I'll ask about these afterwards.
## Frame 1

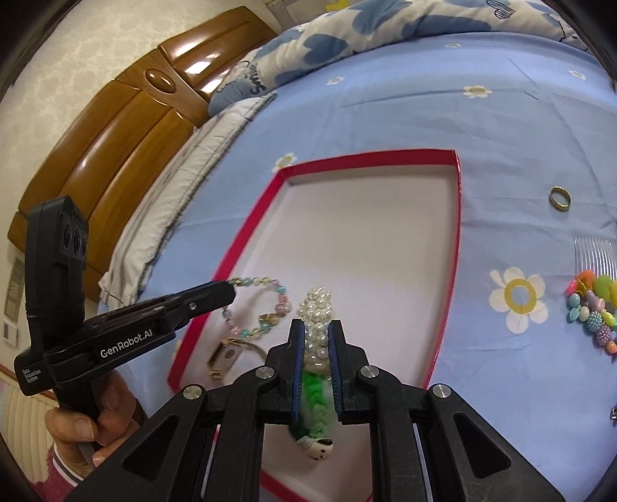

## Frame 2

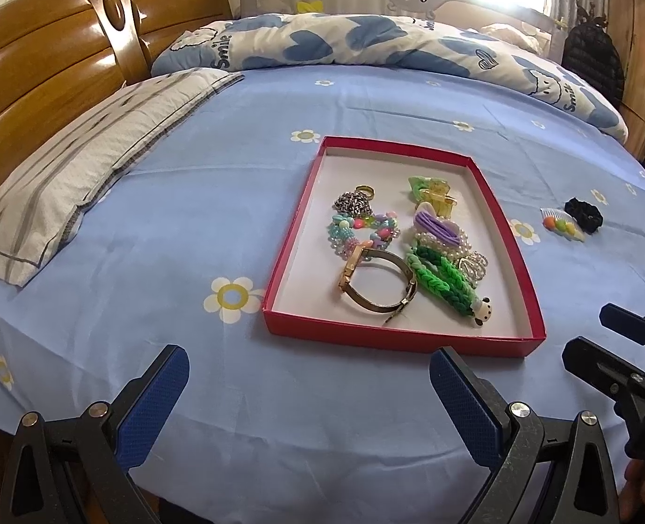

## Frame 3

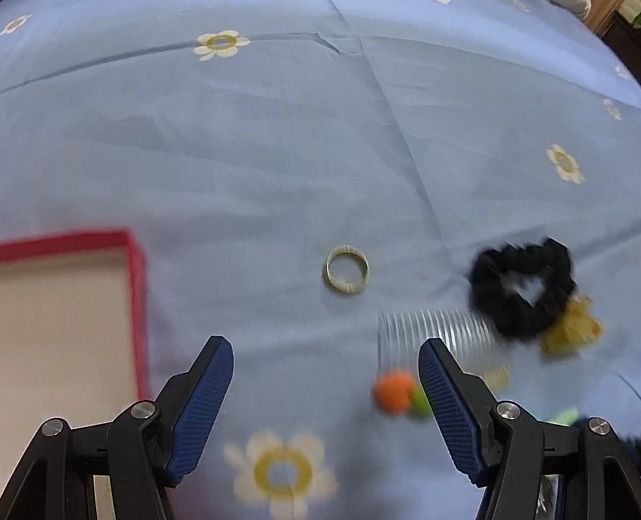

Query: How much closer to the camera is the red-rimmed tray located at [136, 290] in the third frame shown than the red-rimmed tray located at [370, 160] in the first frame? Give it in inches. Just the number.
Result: 3.6
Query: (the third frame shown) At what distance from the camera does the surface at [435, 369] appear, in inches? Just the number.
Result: 4.1
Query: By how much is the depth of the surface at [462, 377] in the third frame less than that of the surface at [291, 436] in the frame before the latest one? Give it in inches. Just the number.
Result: 2.4
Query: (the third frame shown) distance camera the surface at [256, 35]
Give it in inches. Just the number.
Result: 9.6
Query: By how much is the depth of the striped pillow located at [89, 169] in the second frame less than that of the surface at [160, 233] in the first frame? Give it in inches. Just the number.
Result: 5.3
